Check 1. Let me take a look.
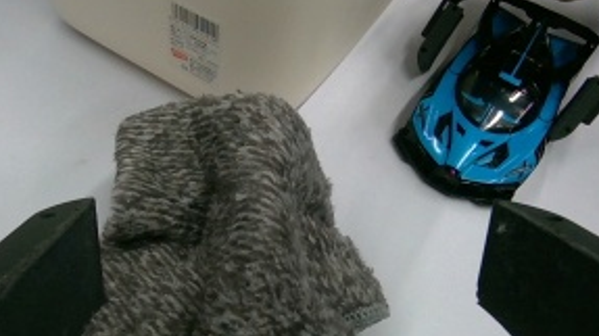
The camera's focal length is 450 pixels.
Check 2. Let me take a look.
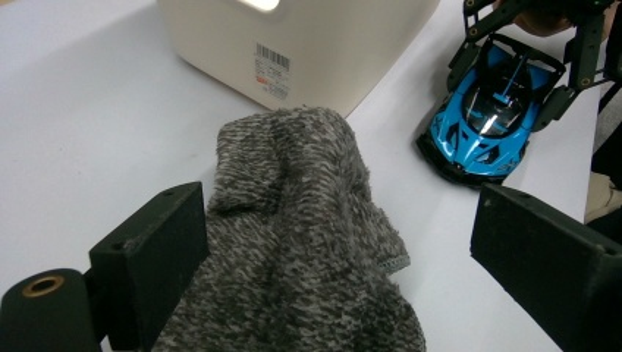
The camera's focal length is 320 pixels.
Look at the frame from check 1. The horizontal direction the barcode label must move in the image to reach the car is right.
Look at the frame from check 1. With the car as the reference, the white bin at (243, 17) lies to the left in the picture.
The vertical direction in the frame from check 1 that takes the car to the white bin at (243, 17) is up.
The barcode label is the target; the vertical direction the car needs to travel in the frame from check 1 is up.
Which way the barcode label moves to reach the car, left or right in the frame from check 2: right.
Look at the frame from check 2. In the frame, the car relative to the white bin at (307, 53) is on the right.
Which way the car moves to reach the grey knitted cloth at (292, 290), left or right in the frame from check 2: left.
